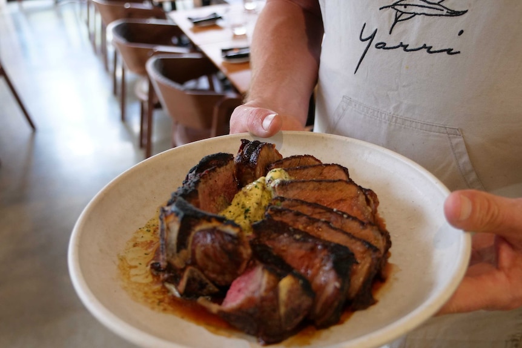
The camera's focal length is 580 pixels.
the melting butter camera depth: 0.49 m
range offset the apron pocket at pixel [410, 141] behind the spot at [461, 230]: 0.13 m
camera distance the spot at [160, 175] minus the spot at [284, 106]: -0.11 m
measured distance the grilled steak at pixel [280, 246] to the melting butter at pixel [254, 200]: 0.06 m
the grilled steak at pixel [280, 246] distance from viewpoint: 0.44 m
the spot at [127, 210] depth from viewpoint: 0.51 m
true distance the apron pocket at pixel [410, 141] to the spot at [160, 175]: 0.24 m
